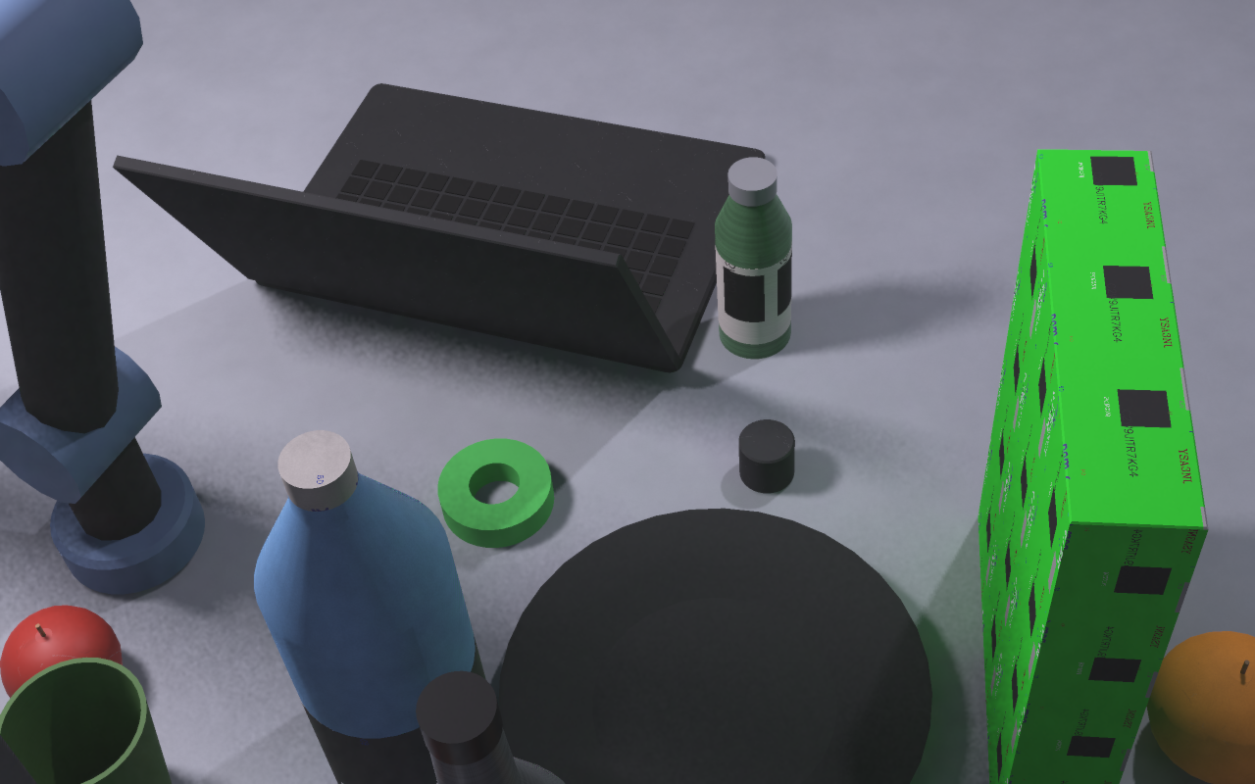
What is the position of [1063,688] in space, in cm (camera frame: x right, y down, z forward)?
(19.5, 13.2, 73.4)

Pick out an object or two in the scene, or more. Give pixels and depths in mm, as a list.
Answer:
- cylinder [767, 456]: 1004 mm
- bottle [754, 263]: 1028 mm

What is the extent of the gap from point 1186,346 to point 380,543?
61.6cm

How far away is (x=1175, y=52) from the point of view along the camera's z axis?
1268 millimetres

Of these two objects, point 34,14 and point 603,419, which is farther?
point 603,419

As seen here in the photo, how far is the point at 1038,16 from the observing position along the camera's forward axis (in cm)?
130.7

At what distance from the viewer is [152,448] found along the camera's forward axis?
108.5 centimetres

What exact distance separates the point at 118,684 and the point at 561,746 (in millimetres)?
242

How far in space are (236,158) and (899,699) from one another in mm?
672

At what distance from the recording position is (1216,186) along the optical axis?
1.172 metres

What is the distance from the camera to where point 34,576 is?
1025 millimetres

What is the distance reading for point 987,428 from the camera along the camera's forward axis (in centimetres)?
104.8

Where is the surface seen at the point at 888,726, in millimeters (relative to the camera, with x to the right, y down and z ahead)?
(143, 184, 902)

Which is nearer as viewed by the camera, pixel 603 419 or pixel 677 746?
pixel 677 746

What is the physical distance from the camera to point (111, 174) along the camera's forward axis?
1263 mm

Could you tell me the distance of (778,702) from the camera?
3.048 ft

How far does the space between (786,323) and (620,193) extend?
18.2cm

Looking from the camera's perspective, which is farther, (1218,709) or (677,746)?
(677,746)
